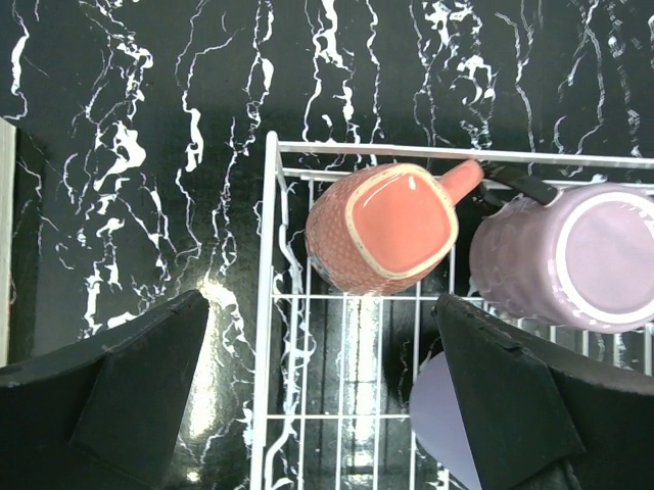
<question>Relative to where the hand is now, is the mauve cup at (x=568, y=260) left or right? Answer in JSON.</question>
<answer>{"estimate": "right"}</answer>
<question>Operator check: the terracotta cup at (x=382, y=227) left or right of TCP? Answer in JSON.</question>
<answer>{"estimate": "right"}</answer>
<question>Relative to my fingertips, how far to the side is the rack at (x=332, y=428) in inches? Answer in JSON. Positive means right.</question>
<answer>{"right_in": 0.2}</answer>
